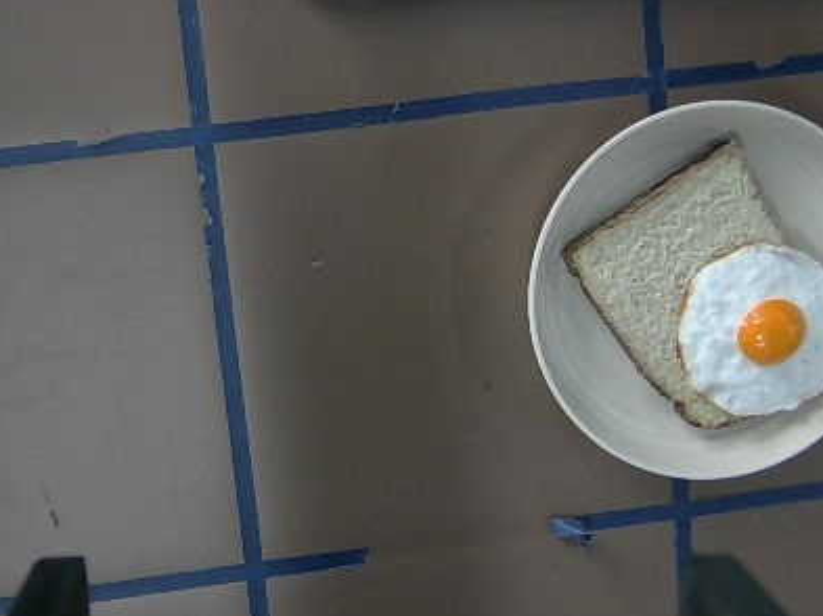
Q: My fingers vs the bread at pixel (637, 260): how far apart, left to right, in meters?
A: right by 0.160m
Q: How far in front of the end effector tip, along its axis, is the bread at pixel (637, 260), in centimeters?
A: 34.9cm
